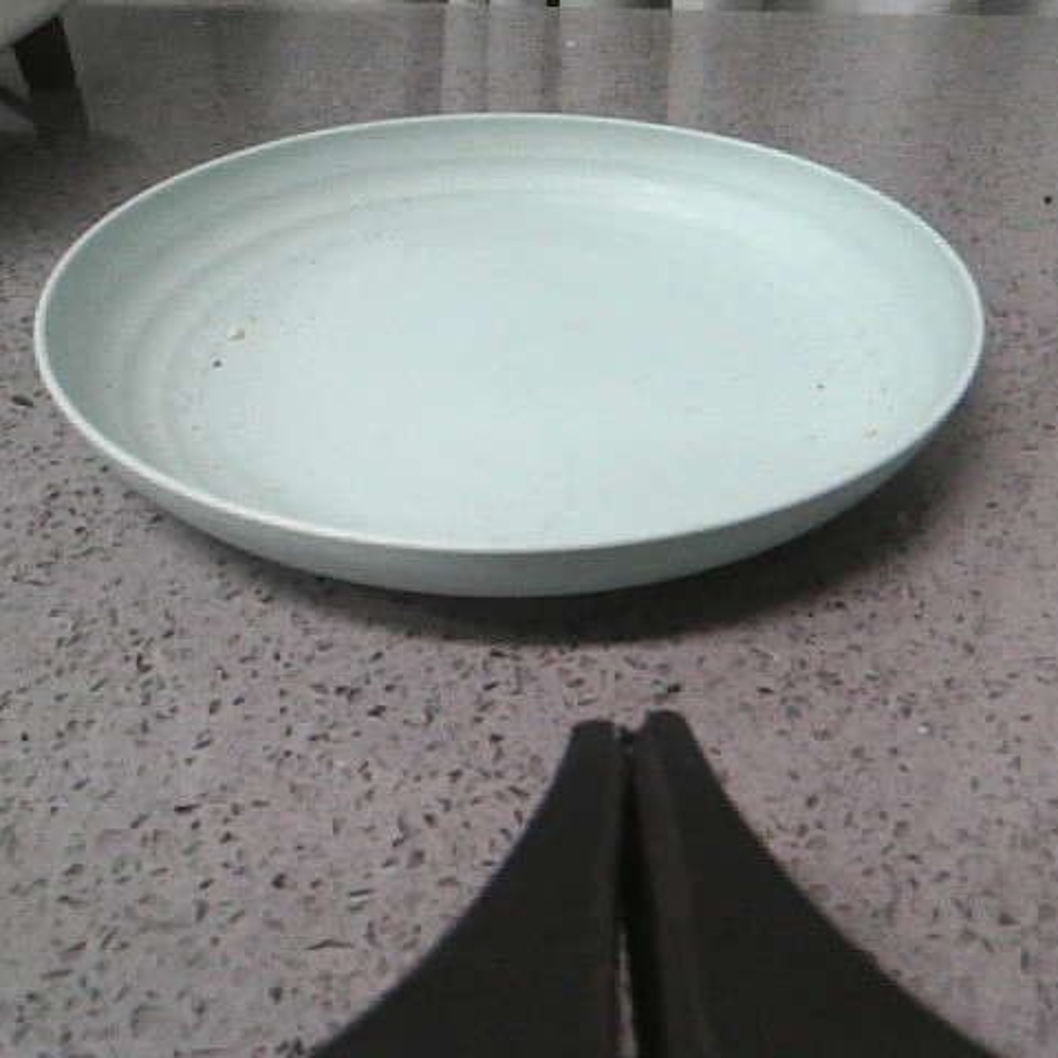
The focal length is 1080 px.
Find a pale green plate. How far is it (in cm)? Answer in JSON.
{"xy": [483, 353], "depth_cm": 26.3}
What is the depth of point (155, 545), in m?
0.21
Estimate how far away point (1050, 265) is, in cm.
32.0
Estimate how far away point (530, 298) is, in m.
0.28
